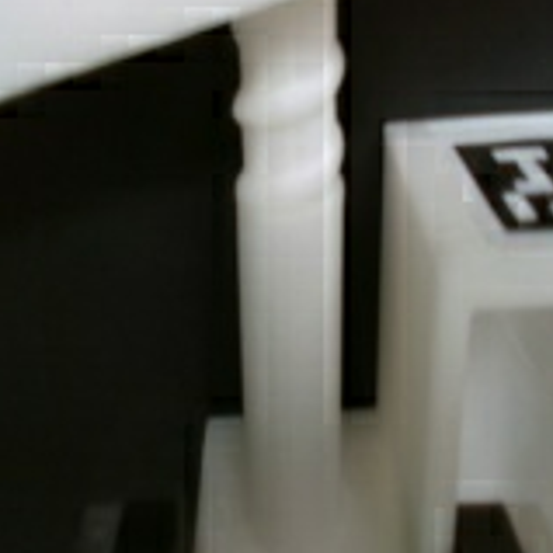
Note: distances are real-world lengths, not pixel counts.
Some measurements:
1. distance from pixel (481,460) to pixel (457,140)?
3.6 centimeters
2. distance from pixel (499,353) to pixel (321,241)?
4.0 centimeters
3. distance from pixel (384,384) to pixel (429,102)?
2.8 centimeters
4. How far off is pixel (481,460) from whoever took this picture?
10.2 centimeters
